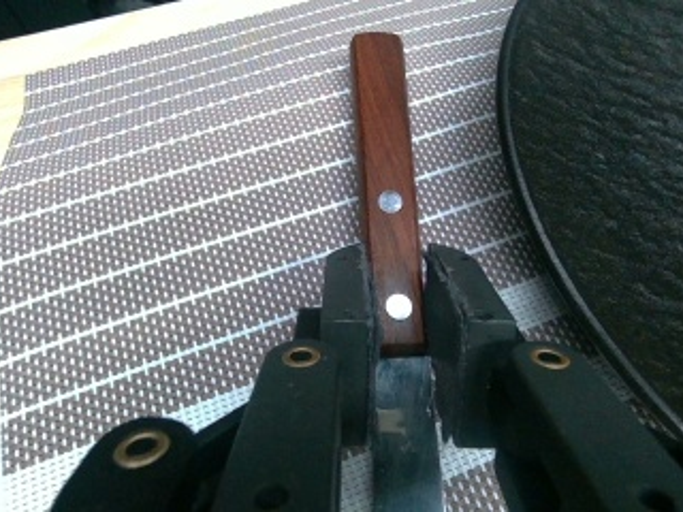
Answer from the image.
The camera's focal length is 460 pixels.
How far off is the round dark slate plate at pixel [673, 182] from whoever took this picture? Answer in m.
0.111 m
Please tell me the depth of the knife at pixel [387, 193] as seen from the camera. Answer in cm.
9.8 cm
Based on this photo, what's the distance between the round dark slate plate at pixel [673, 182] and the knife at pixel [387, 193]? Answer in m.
0.074 m
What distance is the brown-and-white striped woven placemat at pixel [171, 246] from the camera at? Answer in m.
0.119 m
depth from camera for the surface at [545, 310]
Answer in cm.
11.1 cm
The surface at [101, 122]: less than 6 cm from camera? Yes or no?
no
